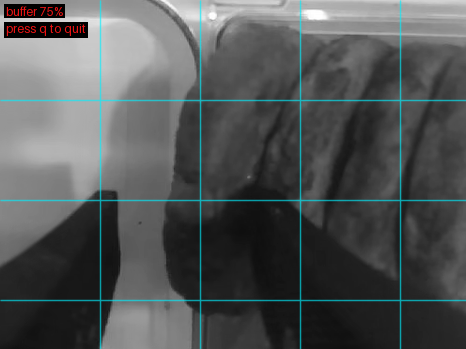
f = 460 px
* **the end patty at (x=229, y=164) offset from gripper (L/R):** 1 cm right
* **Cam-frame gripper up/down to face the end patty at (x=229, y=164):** up
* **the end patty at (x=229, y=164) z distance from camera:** 11 cm
